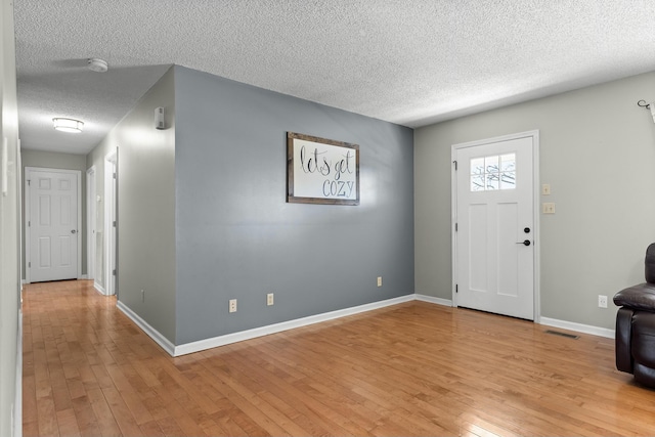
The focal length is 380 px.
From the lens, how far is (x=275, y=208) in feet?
12.5

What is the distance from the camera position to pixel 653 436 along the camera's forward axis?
1936 millimetres

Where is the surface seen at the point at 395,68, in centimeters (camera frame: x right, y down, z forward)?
(59, -130, 326)

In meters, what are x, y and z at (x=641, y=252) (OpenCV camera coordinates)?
(2.80, 0.30, 3.37)

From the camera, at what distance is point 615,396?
2.36 meters

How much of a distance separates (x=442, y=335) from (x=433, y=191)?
2.11 m

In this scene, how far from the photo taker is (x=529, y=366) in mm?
2842

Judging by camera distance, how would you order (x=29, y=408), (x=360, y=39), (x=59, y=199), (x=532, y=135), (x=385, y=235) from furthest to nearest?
(x=59, y=199), (x=385, y=235), (x=532, y=135), (x=360, y=39), (x=29, y=408)

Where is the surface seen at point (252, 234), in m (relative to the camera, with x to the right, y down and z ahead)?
(-0.73, 0.16, 3.63)

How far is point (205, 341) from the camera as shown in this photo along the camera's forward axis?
328 cm

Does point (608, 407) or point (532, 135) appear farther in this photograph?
point (532, 135)

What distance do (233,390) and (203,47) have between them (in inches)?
97.7

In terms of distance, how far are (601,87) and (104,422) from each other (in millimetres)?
4789

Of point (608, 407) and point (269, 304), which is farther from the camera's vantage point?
point (269, 304)

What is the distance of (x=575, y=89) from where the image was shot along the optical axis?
3775mm

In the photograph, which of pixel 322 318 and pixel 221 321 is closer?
pixel 221 321

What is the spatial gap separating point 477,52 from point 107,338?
4085mm

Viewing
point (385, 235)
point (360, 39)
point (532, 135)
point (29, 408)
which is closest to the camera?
point (29, 408)

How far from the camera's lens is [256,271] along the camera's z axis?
12.0 feet

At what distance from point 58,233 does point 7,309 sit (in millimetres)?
6657

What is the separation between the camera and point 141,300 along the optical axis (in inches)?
155

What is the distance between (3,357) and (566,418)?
258 centimetres

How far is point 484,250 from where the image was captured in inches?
178
